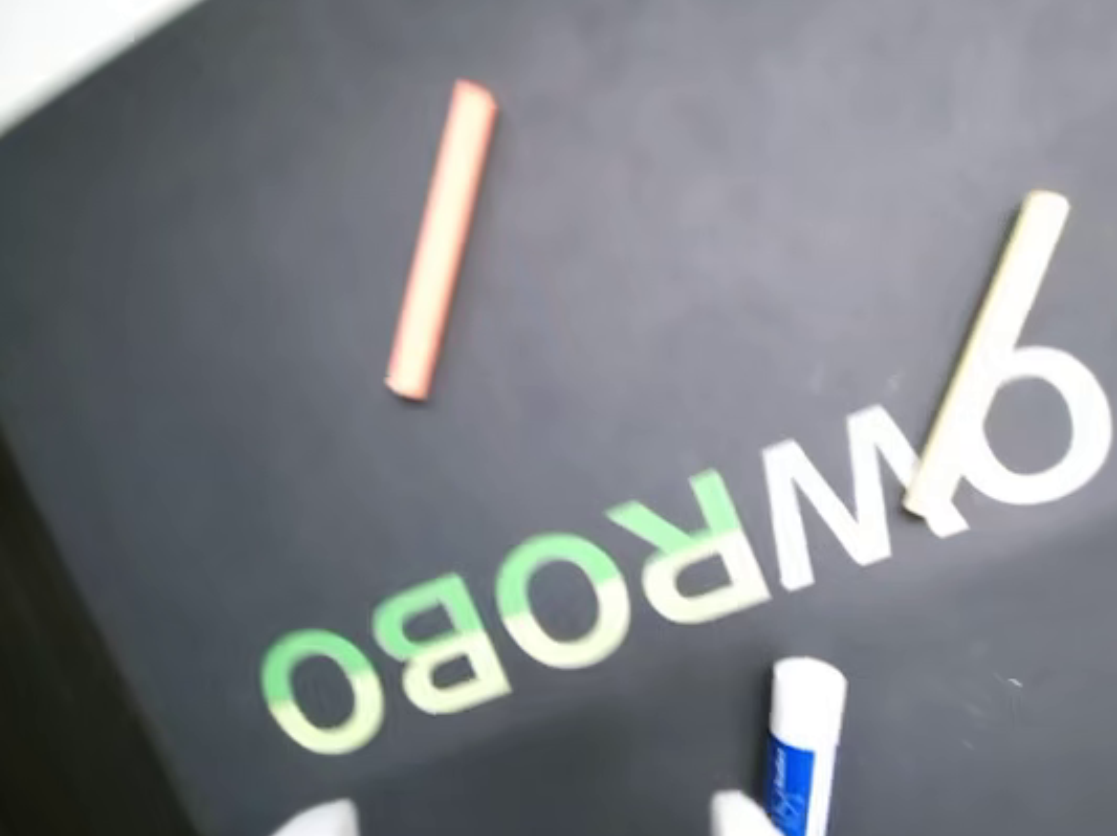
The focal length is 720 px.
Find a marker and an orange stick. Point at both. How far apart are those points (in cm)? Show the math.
Marker: at (807, 686), depth ≈ 19.4 cm
Orange stick: at (464, 151), depth ≈ 18.6 cm
Offset in the image plane ≈ 16.5 cm
Depth offset = 19.4 - 18.6 = 0.8 cm
Total distance = sqrt(offset in the image plane^2 + depth offset^2) = sqrt(16.5^2 + 0.8^2) = 16.5 cm
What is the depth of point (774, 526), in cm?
20.1
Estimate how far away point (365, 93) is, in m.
0.195
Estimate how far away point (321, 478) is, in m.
0.215
